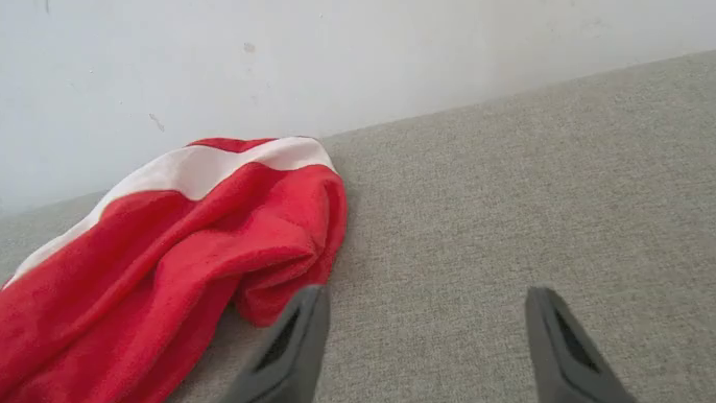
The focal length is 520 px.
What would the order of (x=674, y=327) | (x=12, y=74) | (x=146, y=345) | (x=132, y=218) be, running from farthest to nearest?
1. (x=12, y=74)
2. (x=132, y=218)
3. (x=146, y=345)
4. (x=674, y=327)

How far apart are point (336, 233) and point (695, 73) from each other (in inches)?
10.92

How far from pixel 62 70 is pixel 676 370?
56.5 centimetres

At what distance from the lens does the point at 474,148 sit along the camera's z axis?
334 millimetres

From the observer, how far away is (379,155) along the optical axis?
35.9cm

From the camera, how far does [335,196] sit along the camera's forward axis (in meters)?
0.305

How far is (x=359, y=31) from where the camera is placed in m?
0.483

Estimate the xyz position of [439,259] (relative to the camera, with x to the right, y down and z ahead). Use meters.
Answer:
(0.040, 0.029, 0.257)

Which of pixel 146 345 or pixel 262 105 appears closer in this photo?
pixel 146 345

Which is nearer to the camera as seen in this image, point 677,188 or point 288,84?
point 677,188

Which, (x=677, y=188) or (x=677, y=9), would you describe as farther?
(x=677, y=9)

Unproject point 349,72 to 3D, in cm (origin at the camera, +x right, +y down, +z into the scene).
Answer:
(-0.9, -12.3, 50.8)

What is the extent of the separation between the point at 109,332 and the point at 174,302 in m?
0.040

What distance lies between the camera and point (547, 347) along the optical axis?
0.088 meters

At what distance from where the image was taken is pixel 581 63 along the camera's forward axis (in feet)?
1.587

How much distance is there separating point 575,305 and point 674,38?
38.0 cm

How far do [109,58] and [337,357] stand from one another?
419mm

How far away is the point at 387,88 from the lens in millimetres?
517

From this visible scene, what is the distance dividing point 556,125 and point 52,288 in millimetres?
292

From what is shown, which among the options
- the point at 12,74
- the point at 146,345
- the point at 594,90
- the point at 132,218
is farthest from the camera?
the point at 12,74

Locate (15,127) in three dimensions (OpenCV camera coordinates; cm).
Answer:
(-35.1, -7.4, 57.7)

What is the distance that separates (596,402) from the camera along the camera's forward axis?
0.075m

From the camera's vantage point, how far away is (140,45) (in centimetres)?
50.8
